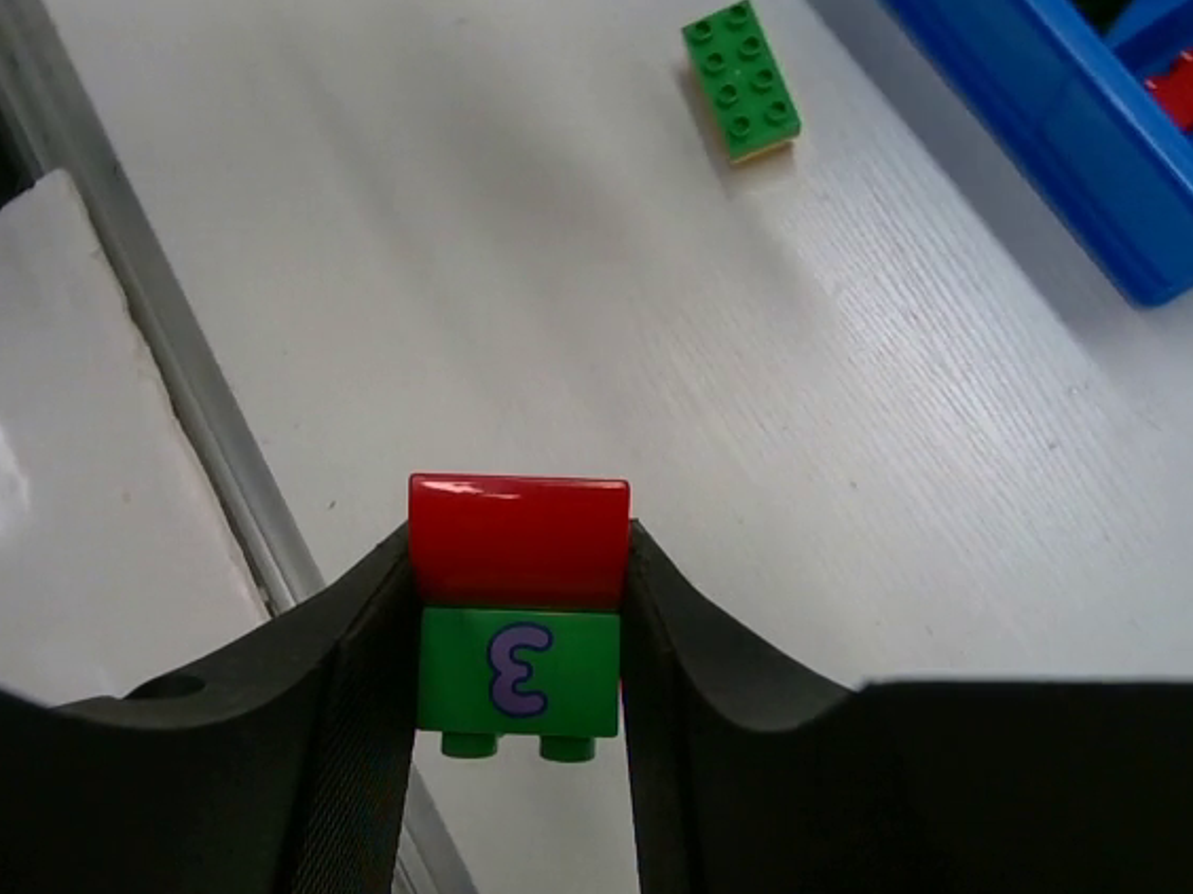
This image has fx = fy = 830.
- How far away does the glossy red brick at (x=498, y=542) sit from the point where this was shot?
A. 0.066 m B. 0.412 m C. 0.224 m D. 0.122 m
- D
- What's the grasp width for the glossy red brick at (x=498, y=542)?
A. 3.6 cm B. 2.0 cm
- B
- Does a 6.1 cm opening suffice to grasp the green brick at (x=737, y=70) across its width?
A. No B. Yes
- B
